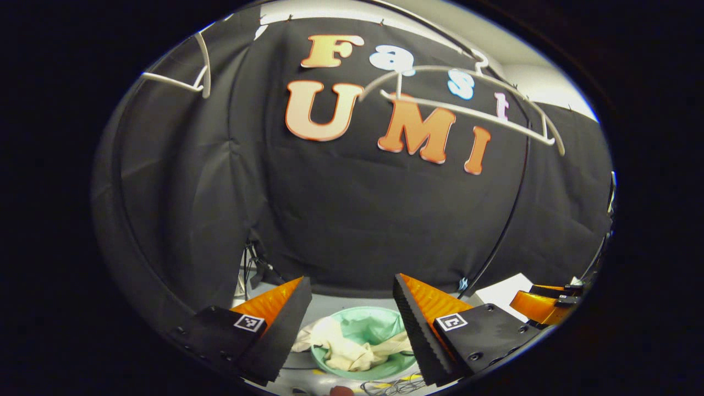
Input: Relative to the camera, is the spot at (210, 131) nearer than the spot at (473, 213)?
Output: Yep
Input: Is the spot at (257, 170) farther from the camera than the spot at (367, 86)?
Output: Yep
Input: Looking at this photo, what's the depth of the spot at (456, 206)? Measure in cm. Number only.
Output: 80.1
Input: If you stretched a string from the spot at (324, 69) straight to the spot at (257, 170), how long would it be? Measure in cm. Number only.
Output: 58.3
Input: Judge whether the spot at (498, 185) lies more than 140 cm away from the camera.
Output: Nope
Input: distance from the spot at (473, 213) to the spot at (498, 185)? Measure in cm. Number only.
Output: 24.9
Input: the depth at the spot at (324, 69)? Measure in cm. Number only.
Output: 52.8
